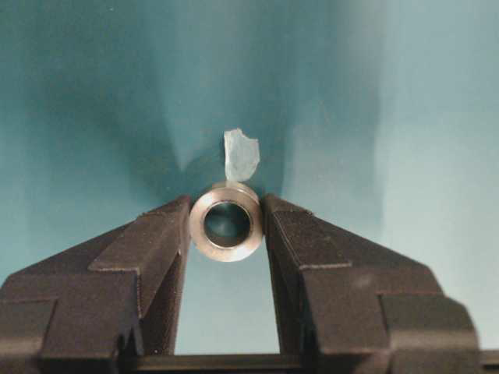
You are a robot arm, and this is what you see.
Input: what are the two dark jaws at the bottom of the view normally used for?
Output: They're used to grip and hold objects.
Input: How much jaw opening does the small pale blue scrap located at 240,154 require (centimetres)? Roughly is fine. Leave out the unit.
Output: 1
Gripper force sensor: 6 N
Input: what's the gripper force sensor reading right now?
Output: The gripper force sensor reads 6 N.
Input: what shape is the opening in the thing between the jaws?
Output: Round, like a circle.
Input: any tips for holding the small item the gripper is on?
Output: Grip gently, keep it steady.
